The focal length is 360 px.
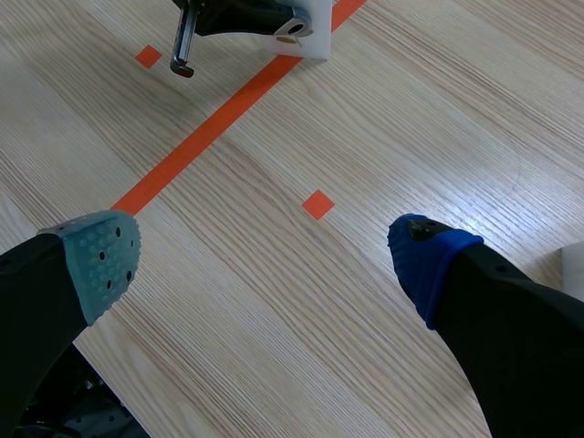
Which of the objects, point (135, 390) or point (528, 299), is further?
point (135, 390)

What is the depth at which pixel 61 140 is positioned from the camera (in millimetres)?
317

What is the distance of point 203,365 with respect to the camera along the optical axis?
267 mm

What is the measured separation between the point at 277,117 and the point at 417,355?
22.8 centimetres

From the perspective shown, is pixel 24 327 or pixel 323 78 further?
pixel 323 78

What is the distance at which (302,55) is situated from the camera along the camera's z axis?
0.33 meters

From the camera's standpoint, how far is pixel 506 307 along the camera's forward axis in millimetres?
73

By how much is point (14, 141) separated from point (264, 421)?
322 millimetres

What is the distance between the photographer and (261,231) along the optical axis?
0.29 meters

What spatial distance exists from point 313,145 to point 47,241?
9.77 inches

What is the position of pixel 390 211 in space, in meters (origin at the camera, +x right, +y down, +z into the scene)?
(0.077, -0.005, 0.296)

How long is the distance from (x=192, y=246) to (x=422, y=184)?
0.20 metres

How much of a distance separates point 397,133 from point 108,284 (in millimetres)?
271

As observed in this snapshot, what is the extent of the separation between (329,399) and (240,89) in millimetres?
271

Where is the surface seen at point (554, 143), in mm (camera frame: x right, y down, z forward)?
(225, -64, 308)

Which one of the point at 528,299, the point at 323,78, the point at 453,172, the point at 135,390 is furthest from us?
the point at 323,78

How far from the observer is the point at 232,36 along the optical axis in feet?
1.12

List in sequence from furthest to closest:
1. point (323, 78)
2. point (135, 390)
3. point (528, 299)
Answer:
point (323, 78) → point (135, 390) → point (528, 299)

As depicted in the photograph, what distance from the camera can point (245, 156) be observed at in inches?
12.23

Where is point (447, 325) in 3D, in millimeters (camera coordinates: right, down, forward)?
(40, 29, 94)

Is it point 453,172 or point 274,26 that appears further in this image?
point 453,172

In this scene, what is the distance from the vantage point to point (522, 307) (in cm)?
6.9

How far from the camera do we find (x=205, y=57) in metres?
0.34
